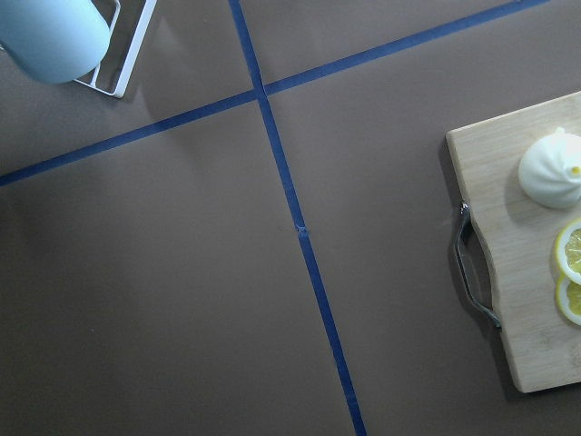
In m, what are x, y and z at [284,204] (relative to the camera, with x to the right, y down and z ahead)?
(-0.006, -0.014, 0.391)

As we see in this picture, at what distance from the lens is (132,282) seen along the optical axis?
1.366 ft

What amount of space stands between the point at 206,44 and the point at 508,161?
0.285 m

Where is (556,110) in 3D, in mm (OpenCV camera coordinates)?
(218, -90, 344)

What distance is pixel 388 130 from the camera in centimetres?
37.4

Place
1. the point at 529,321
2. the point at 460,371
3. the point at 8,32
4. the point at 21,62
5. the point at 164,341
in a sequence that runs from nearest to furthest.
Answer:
the point at 8,32
the point at 21,62
the point at 529,321
the point at 460,371
the point at 164,341

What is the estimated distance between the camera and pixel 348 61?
1.229 feet

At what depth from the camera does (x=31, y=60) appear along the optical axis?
0.954 feet

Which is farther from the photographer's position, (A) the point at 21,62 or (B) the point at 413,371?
(B) the point at 413,371

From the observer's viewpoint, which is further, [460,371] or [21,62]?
[460,371]

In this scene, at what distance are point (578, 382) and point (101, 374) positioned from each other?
44.9 centimetres

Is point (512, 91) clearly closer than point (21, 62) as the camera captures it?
No

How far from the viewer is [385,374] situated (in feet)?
1.283

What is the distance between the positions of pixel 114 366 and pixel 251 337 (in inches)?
5.71

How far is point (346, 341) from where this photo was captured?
39.4 cm

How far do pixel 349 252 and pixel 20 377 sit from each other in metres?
0.368

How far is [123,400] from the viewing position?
1.401ft

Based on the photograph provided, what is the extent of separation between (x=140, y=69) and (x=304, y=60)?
0.512 feet

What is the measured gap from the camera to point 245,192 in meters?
0.395

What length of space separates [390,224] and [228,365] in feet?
0.676

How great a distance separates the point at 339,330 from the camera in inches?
15.50

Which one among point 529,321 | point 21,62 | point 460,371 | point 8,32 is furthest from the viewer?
point 460,371

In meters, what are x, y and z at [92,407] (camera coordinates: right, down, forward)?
(-0.204, 0.192, 0.432)
